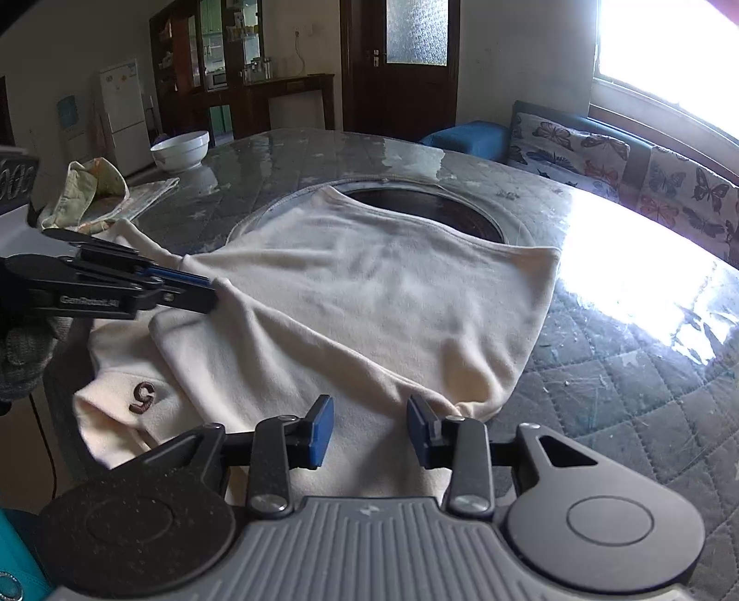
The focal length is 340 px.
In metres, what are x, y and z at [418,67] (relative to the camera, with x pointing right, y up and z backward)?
(0.327, 1.699, -1.828)

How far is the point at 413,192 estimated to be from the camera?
0.42 meters

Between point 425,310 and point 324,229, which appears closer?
point 425,310

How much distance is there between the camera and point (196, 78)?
9.825ft

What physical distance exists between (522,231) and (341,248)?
203 millimetres

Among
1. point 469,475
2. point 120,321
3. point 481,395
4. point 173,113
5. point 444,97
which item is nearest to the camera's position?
point 469,475

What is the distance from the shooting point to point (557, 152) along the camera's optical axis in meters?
1.32

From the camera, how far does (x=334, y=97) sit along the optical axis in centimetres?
210.1

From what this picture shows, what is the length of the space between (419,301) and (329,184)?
27.0cm

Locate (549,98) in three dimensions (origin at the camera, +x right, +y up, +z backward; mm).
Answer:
(972, 1203, -1380)

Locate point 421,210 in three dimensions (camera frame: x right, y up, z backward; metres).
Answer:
(0.060, 0.128, -0.382)

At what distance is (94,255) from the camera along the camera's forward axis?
0.18 metres

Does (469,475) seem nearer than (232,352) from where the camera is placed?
Yes

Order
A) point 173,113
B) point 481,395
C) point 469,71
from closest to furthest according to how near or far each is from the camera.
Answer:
point 481,395 < point 469,71 < point 173,113

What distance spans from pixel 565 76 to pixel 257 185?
1816mm

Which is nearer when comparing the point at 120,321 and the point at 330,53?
the point at 120,321

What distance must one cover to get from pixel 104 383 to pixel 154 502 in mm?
164

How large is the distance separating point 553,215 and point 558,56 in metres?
1.68

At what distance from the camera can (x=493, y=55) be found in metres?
1.39

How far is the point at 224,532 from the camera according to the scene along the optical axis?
0.148 ft

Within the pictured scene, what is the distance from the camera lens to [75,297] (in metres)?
0.13

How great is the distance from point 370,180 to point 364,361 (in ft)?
1.13

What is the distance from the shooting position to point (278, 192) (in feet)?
1.39
